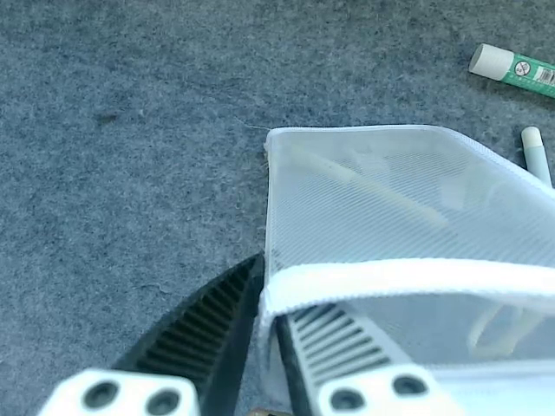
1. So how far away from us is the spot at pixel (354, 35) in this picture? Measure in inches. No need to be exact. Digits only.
12
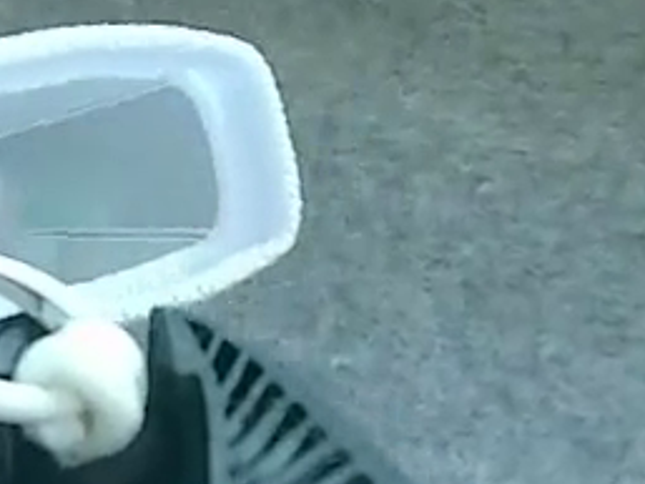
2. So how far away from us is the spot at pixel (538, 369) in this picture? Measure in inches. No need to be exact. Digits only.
13
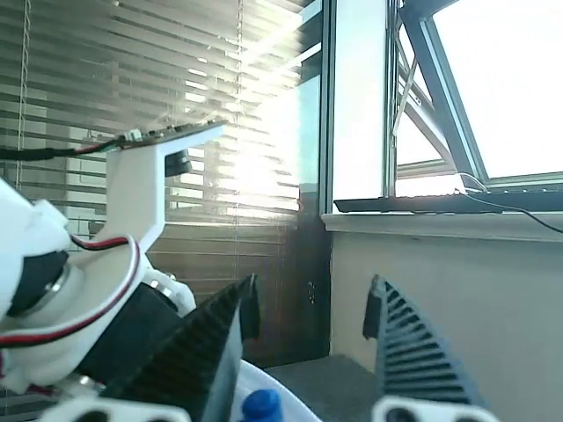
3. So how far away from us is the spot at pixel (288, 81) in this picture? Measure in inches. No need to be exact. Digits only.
33
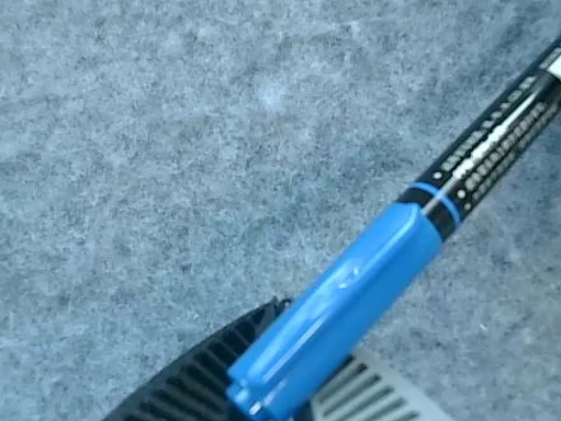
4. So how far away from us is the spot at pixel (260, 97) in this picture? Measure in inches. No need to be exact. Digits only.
6
